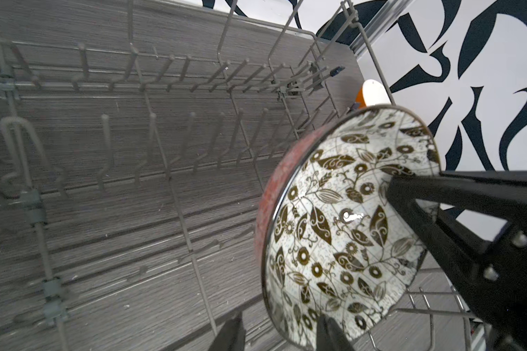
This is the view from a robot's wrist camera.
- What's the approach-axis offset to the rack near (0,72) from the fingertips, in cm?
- 20.4cm
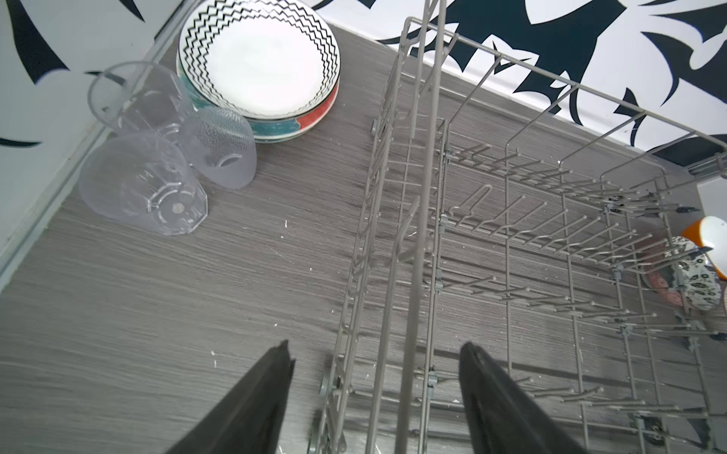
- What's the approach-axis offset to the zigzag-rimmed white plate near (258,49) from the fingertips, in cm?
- 39.1cm
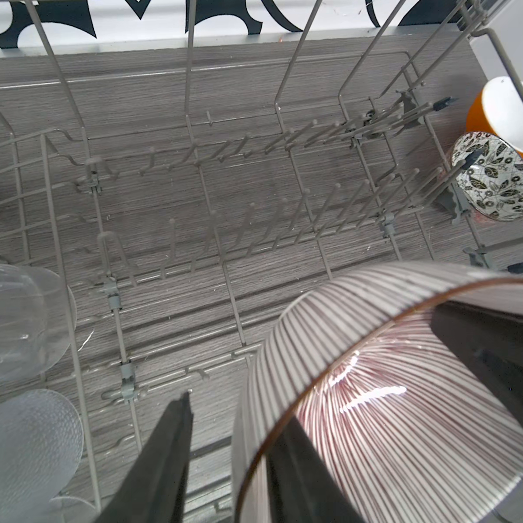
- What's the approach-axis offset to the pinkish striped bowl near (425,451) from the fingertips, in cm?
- 1.4cm
